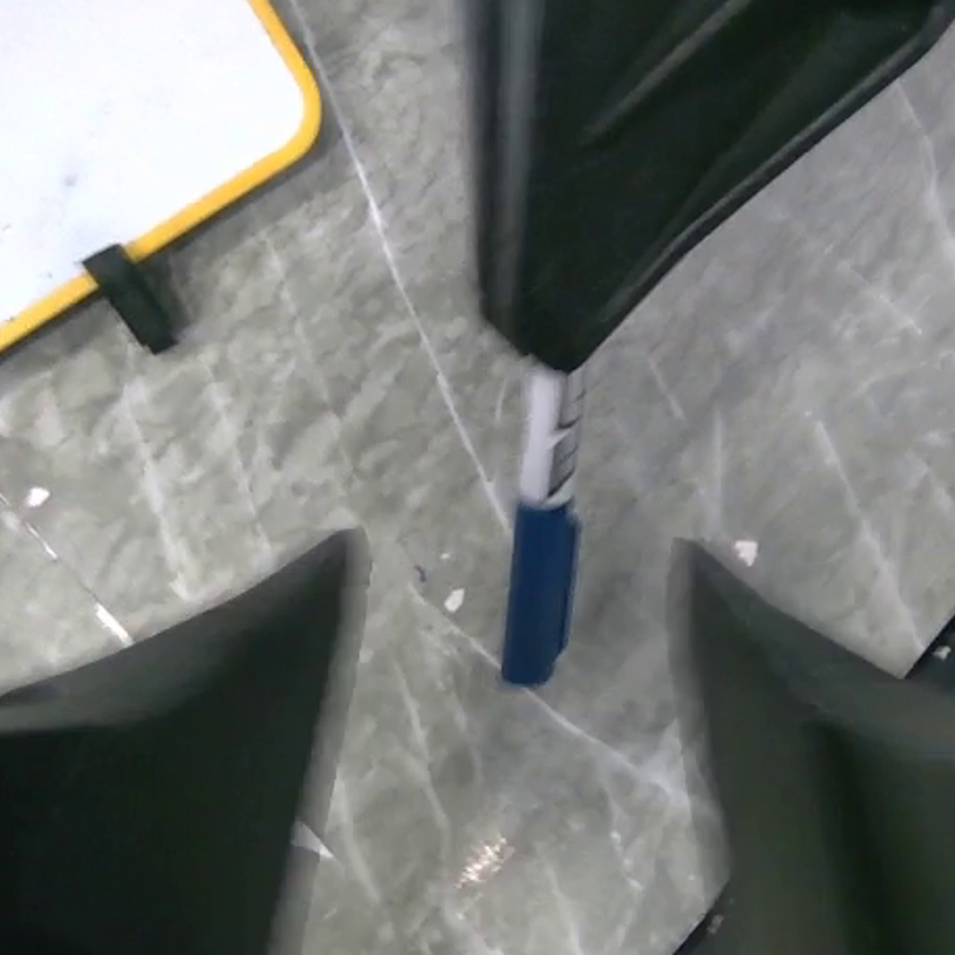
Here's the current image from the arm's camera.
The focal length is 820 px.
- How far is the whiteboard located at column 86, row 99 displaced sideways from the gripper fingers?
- Left: 5.4 in
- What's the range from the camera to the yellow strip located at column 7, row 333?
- About 10.0 in
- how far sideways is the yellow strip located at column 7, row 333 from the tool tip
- Left: 6.6 in
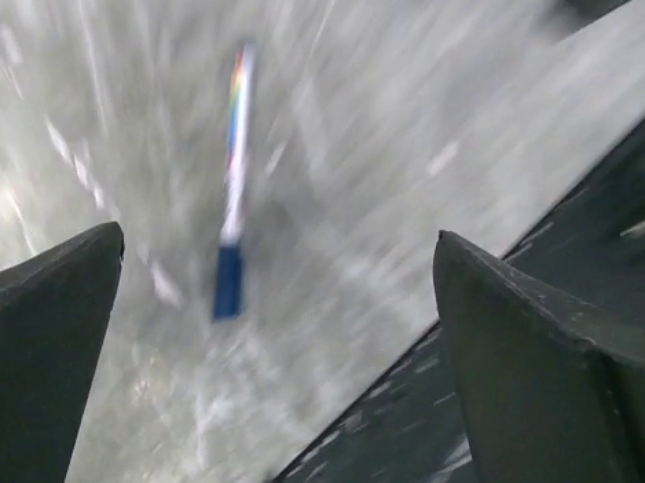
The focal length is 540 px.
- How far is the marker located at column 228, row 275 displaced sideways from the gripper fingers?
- Left: 1.3 in
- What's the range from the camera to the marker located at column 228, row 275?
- About 11.2 in
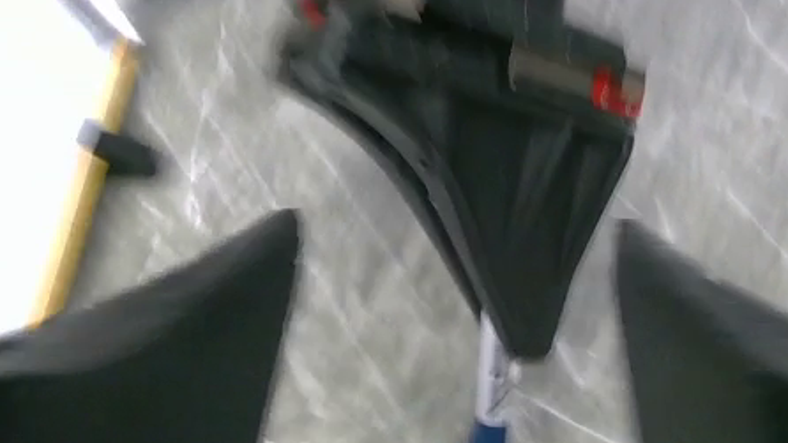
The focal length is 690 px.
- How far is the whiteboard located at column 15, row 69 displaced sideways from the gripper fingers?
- Left: 8.6 in
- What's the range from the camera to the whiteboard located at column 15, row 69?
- About 12.7 in
